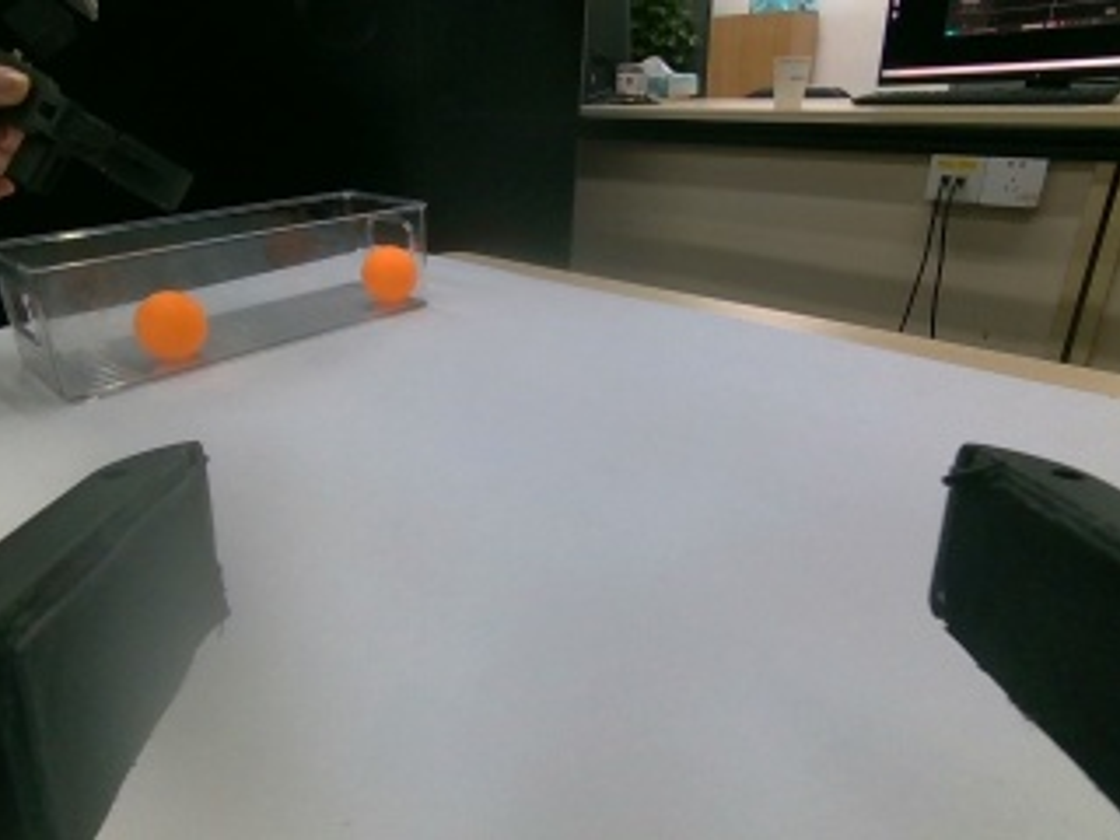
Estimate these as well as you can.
The width across the orange ball at <173, 323> works out to 39mm.
A ruler laid along the box at <232, 278> would read about 246mm.
In camera coordinates, the box at <232, 278> has a depth of 436mm.
